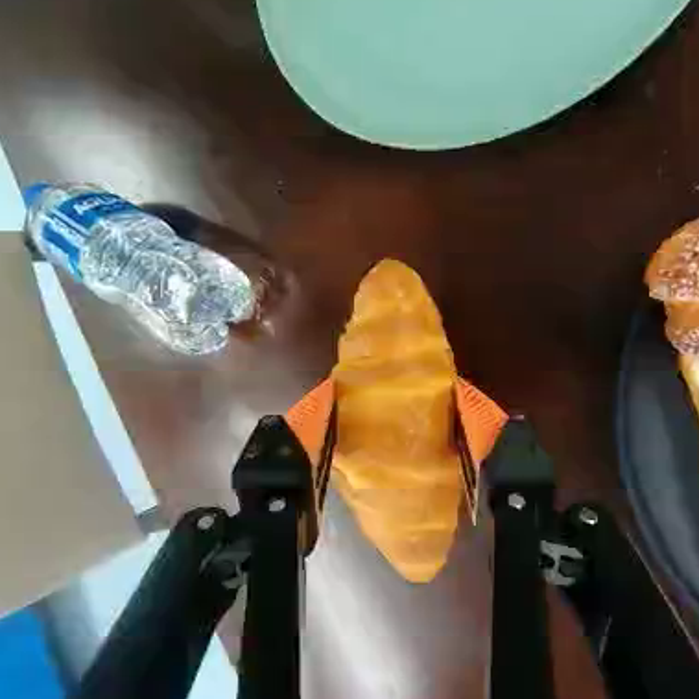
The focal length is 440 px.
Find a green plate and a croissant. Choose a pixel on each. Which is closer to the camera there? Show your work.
Green plate: at (443, 8), depth ≈ 23.0 cm
Croissant: at (395, 460), depth ≈ 16.7 cm
Depths: 16.7 < 23.0
Closer: croissant
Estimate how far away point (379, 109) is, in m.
0.242
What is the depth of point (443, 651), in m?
0.252
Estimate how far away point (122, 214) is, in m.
0.281
